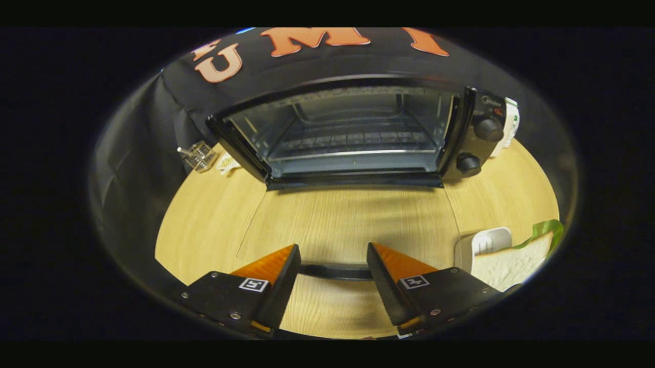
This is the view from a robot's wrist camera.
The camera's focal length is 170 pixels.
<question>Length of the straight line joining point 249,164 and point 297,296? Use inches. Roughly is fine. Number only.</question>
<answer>10</answer>
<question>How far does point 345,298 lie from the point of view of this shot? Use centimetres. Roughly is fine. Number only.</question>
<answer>18</answer>
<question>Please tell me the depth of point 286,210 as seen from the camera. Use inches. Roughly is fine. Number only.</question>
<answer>11</answer>
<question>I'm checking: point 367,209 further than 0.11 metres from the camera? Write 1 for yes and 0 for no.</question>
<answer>1</answer>
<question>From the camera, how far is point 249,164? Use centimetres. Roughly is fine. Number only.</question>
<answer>25</answer>
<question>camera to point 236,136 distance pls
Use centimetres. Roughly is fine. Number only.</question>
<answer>20</answer>
